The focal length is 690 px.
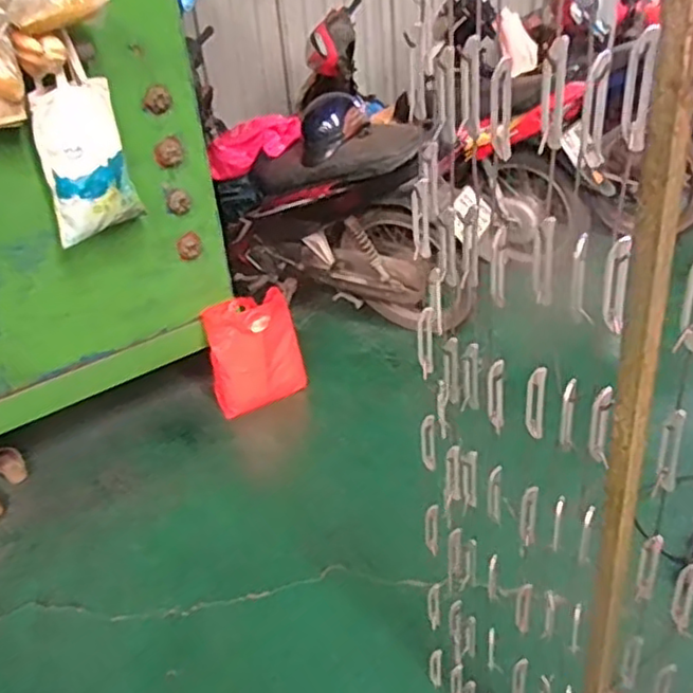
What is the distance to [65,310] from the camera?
1994 mm

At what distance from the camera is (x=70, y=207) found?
1.72 m

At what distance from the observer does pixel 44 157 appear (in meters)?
1.68

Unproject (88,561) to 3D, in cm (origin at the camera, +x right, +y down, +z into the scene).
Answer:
(-68.2, 56.7, 179.8)

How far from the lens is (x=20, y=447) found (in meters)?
2.10

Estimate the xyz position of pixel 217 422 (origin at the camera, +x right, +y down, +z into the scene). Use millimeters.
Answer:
(-425, 251, 2258)

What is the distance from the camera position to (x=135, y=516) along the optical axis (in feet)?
6.38

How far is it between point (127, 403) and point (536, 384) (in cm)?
216.0

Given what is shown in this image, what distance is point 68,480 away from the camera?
2113 millimetres

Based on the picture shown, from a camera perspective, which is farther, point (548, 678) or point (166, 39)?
point (166, 39)

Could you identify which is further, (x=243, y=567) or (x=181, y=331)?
(x=181, y=331)

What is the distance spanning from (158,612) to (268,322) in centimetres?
100.6

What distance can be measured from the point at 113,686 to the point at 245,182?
173.5 centimetres

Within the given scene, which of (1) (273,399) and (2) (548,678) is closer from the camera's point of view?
(2) (548,678)

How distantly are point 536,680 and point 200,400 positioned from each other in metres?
2.06

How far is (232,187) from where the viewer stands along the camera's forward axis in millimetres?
2563

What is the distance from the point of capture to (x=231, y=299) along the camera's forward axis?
229.9cm

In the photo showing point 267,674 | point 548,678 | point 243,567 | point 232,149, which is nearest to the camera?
point 548,678

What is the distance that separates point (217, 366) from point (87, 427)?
477 mm

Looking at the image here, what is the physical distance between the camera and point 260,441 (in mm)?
2236

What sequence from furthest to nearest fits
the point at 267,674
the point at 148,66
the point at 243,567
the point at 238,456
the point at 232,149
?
the point at 232,149, the point at 238,456, the point at 148,66, the point at 243,567, the point at 267,674

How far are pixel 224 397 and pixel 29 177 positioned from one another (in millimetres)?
865

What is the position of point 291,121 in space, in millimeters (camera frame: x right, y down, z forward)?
(-193, -788, 2419)
